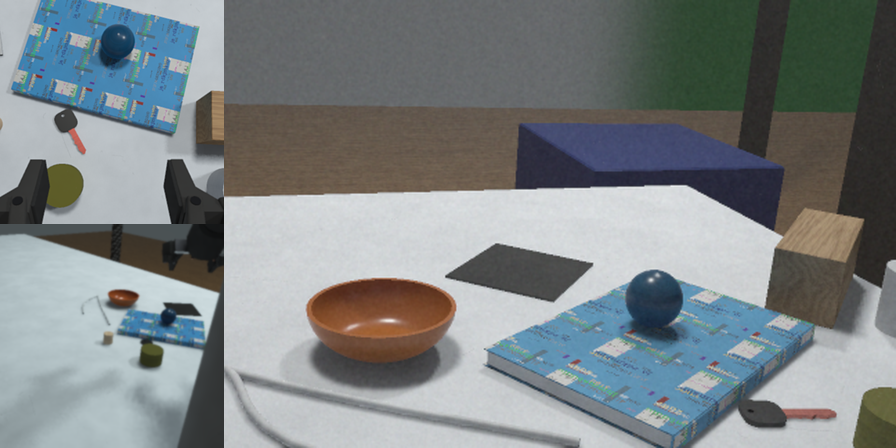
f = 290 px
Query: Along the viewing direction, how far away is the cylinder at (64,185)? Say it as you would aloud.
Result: thirty-one centimetres
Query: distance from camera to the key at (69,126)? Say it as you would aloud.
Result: thirty-five centimetres
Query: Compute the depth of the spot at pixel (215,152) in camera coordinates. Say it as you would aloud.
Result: thirty-five centimetres
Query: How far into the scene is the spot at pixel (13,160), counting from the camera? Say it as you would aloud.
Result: thirty-four centimetres
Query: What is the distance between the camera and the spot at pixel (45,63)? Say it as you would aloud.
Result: thirty-five centimetres
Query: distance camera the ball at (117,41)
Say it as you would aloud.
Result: thirty-two centimetres
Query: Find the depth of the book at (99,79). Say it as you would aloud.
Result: thirty-five centimetres
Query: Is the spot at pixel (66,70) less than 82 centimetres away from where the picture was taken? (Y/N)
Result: Y
